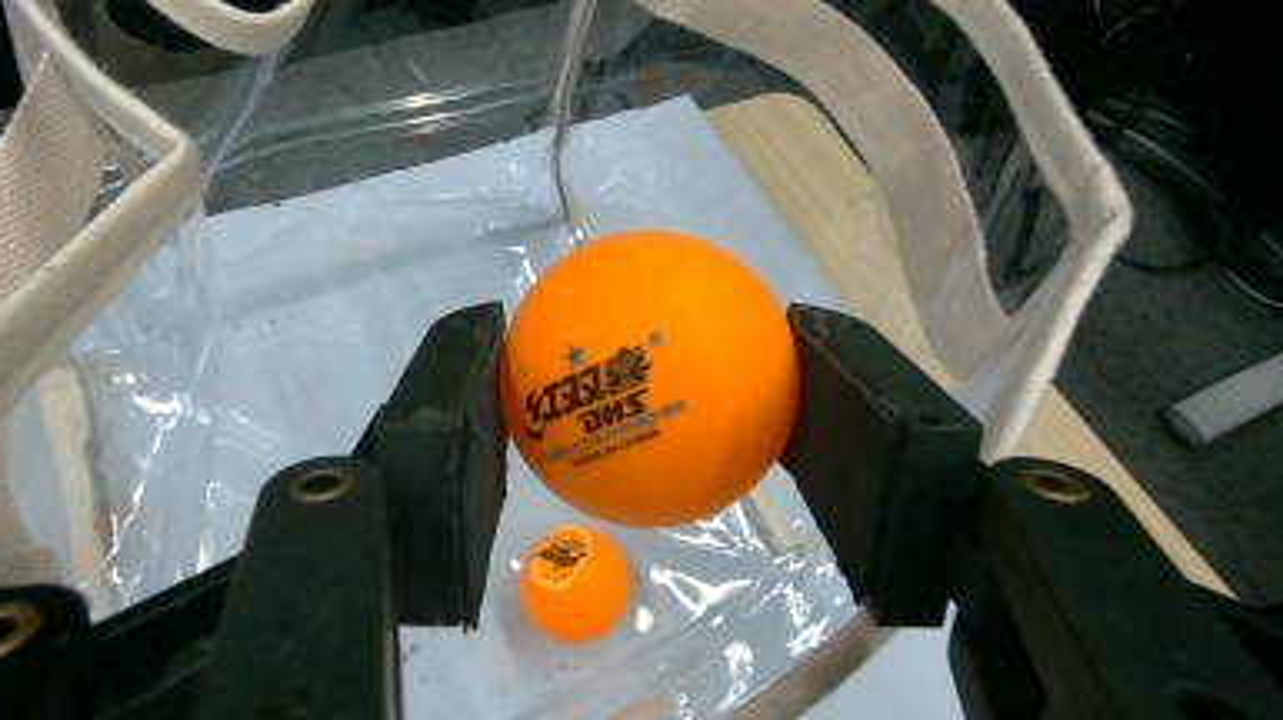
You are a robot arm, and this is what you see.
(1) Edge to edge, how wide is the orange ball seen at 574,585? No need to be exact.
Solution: 4 centimeters.
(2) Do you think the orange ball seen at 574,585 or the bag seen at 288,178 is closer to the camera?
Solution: The orange ball.
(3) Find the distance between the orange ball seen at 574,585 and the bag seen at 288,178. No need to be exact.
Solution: 25 centimeters.
